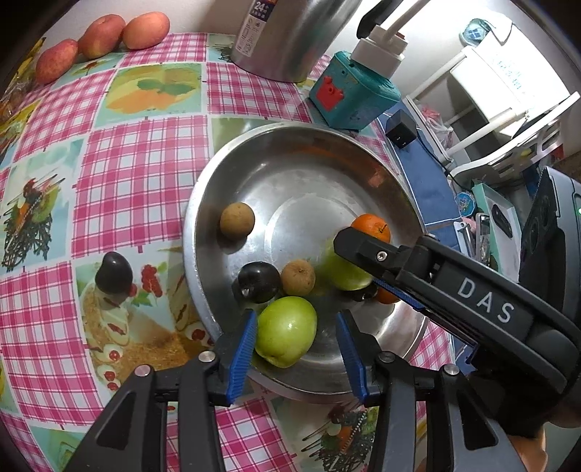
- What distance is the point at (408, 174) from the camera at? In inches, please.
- 11 inches
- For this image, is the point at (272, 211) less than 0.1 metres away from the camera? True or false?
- false
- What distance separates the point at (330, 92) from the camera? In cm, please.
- 20 centimetres
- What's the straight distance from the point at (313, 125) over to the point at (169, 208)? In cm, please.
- 14 centimetres
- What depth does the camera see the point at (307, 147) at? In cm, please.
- 19 centimetres
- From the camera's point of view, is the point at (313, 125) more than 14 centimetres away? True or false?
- true
